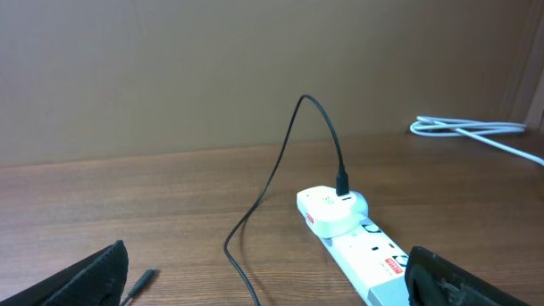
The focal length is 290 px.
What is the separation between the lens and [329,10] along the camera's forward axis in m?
0.52

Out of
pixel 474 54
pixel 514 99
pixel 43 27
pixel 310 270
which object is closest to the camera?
pixel 310 270

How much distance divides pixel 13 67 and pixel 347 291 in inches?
27.77

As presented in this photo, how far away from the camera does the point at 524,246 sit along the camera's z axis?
322 mm

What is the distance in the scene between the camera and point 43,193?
52.6cm

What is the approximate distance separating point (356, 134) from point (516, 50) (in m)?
0.34

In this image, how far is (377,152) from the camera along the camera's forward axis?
558 millimetres

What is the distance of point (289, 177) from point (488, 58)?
460 millimetres

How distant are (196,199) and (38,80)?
0.42m

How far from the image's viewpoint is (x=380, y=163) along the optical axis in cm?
51.8

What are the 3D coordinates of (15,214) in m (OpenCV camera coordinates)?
(-0.425, 0.102, 0.468)

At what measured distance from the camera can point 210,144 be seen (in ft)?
2.09

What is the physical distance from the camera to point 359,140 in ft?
2.01

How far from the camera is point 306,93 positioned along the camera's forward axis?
59.2cm

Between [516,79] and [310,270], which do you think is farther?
[516,79]

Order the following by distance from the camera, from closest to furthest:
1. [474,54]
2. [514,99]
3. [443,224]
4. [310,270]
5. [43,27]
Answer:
[310,270] < [443,224] < [43,27] < [474,54] < [514,99]

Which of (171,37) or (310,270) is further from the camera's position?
(171,37)

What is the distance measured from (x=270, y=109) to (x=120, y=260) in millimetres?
533

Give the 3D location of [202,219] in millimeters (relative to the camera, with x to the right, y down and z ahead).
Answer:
(-101, 95, 416)

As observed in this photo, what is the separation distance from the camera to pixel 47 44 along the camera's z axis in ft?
1.76

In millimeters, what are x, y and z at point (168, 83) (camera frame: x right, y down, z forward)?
(-208, -140, 576)

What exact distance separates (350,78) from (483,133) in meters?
0.28

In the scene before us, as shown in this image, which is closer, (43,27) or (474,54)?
(43,27)
